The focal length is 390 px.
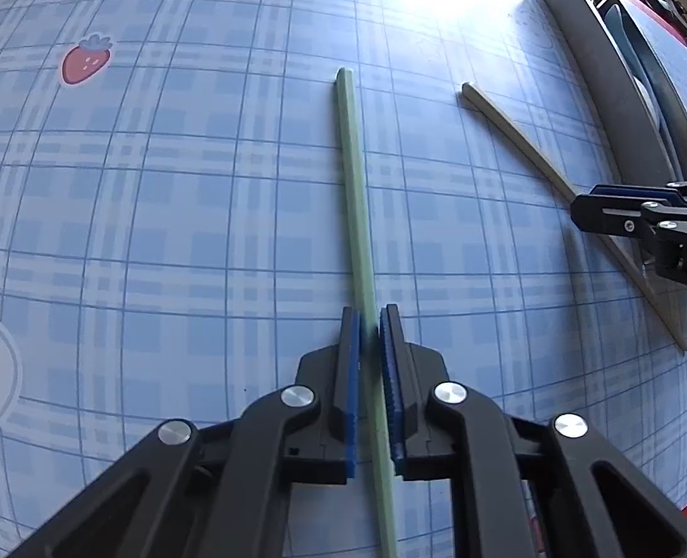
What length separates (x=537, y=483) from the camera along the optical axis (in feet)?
0.212

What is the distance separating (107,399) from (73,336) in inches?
0.92

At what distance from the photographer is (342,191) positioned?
14.5 cm

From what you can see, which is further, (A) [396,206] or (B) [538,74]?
(B) [538,74]

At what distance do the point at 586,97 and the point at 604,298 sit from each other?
0.150 m

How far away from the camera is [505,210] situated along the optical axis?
0.165m

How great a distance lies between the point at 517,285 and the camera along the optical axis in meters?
0.157

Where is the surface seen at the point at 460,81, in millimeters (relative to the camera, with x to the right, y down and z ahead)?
(61, -102, 179)

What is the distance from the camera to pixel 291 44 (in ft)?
0.510

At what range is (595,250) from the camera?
0.177 meters

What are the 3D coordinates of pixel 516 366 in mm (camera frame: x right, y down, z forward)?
(70, 38, 147)

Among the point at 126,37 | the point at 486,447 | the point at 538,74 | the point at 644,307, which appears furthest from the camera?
the point at 538,74

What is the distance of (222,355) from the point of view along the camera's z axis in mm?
120

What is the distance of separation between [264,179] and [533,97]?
0.169 m

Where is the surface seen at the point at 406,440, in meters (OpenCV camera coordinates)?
(0.012, 0.032, 0.072)

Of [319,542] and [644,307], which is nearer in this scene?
[319,542]

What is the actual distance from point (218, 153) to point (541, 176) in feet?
0.510

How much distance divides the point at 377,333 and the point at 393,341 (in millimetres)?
33

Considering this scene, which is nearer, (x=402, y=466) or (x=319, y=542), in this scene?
(x=402, y=466)

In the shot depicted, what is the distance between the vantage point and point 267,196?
0.136 meters

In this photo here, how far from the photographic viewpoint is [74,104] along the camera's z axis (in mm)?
121

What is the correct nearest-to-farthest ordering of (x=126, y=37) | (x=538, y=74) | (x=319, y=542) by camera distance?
1. (x=319, y=542)
2. (x=126, y=37)
3. (x=538, y=74)

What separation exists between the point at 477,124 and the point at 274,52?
0.105m
